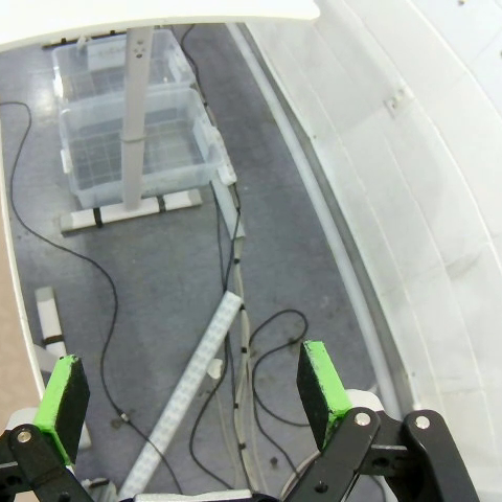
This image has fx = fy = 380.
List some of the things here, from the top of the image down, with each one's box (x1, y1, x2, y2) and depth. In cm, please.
1. clear plastic storage box: [52, 29, 196, 105]; 146.1 cm
2. clear plastic storage box: [61, 88, 233, 208]; 142.5 cm
3. white power strip: [118, 292, 243, 500]; 111.1 cm

